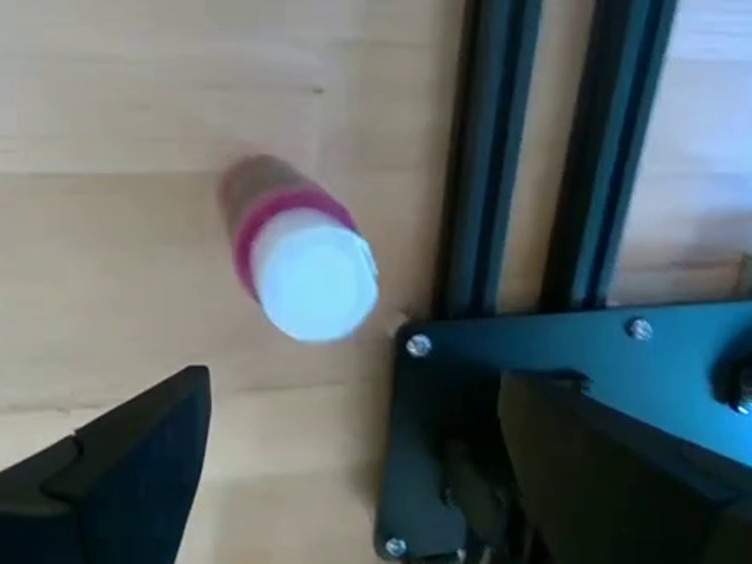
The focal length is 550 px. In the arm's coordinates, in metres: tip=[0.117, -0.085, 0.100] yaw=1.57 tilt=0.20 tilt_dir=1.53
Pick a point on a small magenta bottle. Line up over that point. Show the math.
Small magenta bottle: pixel (302, 252)
Going straight down, the gripper lands at: (339, 350)
Gap right in the picture: about -0.008 m
Gap up in the picture: about 0.024 m
Picture right, in the arm's axes = (cos(yaw), sin(yaw)) = (cos(1.57), sin(1.57)) = (0.001, 1.000)
Picture up, in the arm's axes = (-sin(yaw), cos(yaw)) = (-1.000, 0.001)
Move = gap right * picture right + gap up * picture up = -0.008 * (0.001, 1.000) + 0.024 * (-1.000, 0.001) = (-0.024, -0.008) m
Target = tip + move = (0.117, -0.085) + (-0.024, -0.008) = (0.093, -0.093) m
Length of the move = sqrt((-0.024)^2 + (-0.008)^2) = 0.025 m
Lined up before moving (within 0.02 m)? 0.025 >= 0.02, so no
